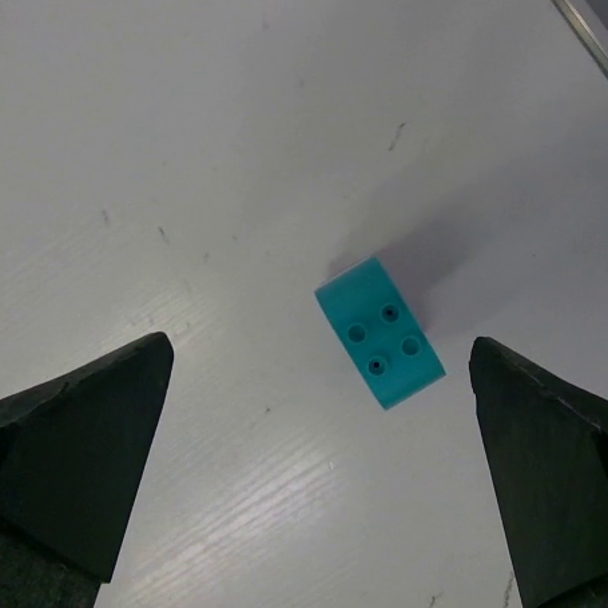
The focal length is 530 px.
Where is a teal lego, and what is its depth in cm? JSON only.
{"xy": [366, 310], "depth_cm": 22.2}
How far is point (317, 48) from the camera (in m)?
0.31
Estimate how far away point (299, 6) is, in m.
0.31
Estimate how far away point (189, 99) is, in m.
0.31
